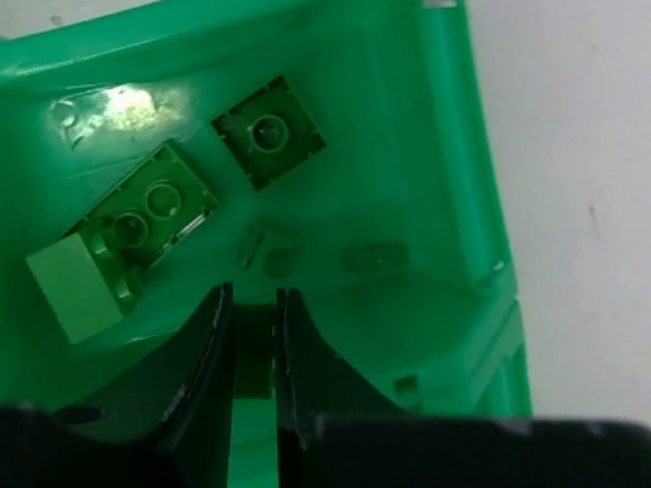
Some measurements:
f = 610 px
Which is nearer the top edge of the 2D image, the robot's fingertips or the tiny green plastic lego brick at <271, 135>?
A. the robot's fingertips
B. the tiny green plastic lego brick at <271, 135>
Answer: B
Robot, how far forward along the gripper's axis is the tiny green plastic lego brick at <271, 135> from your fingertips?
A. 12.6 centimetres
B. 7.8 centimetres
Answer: B
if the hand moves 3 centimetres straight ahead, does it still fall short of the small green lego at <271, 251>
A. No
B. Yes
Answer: B
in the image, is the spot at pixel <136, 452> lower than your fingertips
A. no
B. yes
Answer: B
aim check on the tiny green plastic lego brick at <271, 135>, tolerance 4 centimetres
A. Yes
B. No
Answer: A
